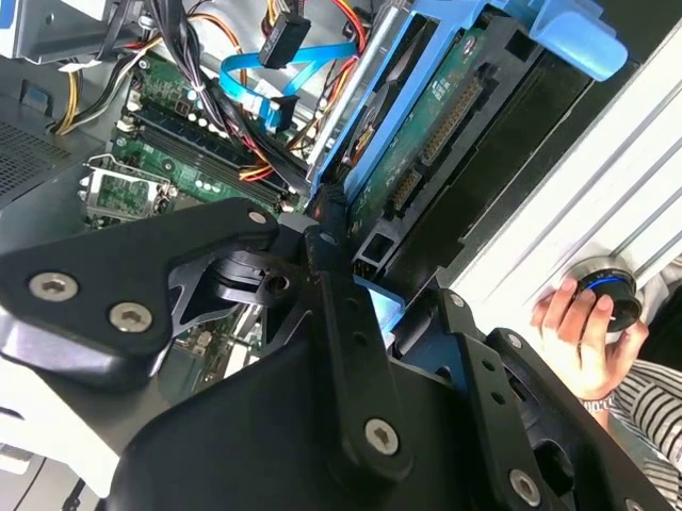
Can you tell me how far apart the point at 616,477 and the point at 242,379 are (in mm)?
73

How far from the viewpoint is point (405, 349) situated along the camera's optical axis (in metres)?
0.12

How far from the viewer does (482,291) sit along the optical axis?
0.46m

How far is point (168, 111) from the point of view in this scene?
0.35 metres

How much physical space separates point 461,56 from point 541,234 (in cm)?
36.3

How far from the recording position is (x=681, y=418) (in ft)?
2.04

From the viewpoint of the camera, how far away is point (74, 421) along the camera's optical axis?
6.0cm

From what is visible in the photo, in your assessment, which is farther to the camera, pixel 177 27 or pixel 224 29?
pixel 224 29

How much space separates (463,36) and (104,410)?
0.11 metres

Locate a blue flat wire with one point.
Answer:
(233, 86)

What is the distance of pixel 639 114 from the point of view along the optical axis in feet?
1.18

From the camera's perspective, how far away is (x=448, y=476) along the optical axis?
0.07m

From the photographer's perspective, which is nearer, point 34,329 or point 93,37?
point 34,329

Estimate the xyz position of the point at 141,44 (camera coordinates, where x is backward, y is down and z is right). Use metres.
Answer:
(-0.307, -0.154, -0.145)

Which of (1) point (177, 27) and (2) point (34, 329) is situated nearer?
(2) point (34, 329)

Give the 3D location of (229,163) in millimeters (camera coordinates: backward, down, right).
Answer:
(-367, -78, -95)

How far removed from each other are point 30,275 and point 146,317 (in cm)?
1.8

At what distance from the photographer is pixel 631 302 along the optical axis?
405 mm
